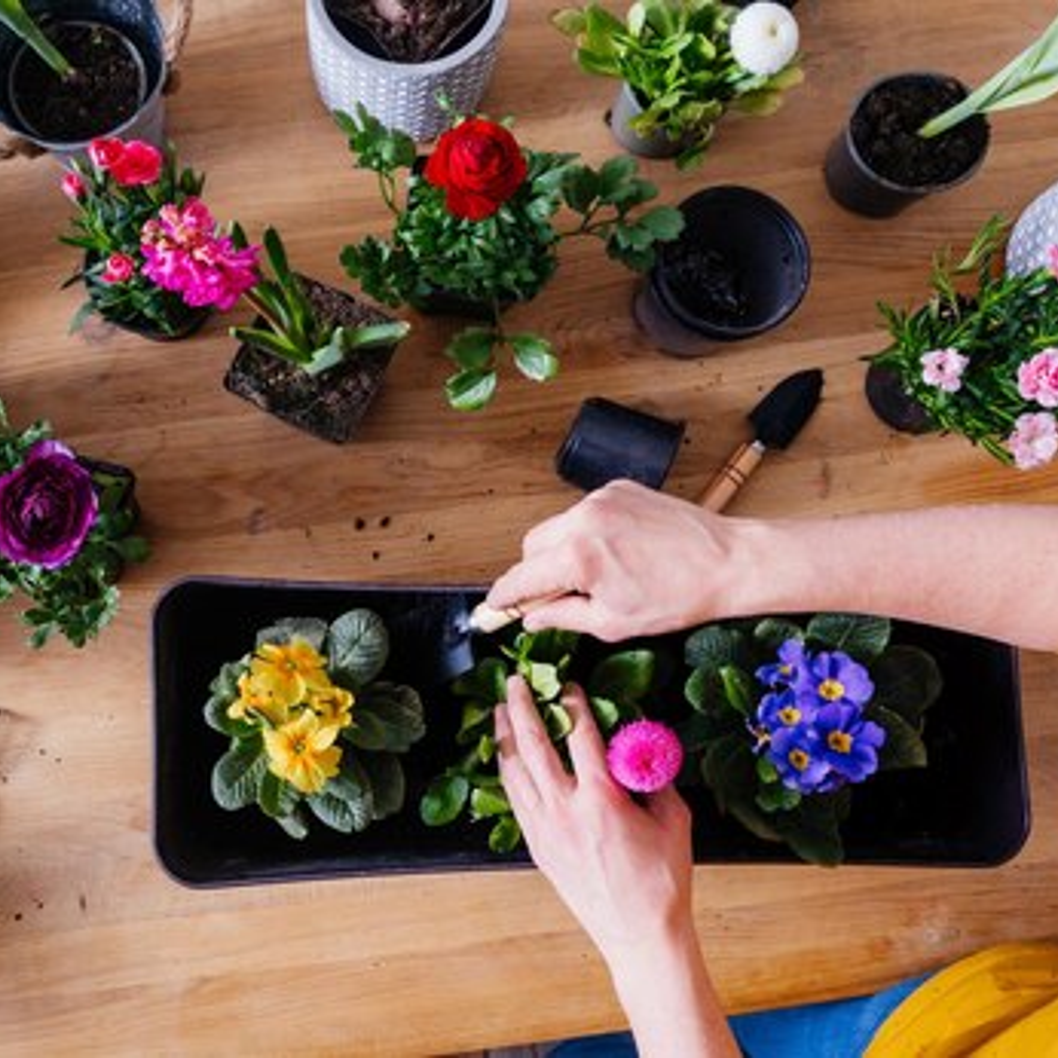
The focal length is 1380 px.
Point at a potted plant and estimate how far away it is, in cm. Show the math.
Pixel: (490, 233)
Edge pixels: (340, 252), (677, 233)
Size in pixels = sqrt((677 - 340)**2 + (252 - 233)**2) = 338 px
Actual size ~ 20.8 cm
Distance = focal length * actual size / size in pixels = 1380 * 20.8 / 338 = 84.9 cm
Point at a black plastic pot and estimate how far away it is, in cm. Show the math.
Pixel: (723, 273)
Edge pixels: (652, 340), (787, 212)
Size in pixels = sqrt((787 - 652)**2 + (340 - 212)**2) = 186 px
Actual size ~ 12.4 cm
Distance = focal length * actual size / size in pixels = 1380 * 12.4 / 186 = 92.0 cm
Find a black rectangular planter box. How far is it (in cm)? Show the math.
Pixel: (441, 652)
Edge pixels: (154, 726), (1022, 775)
Size in pixels = sqrt((1022 - 154)**2 + (775 - 726)**2) = 869 px
Actual size ~ 54.9 cm
Distance = focal length * actual size / size in pixels = 1380 * 54.9 / 869 = 87.2 cm
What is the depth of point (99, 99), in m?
0.919
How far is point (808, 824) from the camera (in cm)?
83.6
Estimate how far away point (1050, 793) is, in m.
0.933
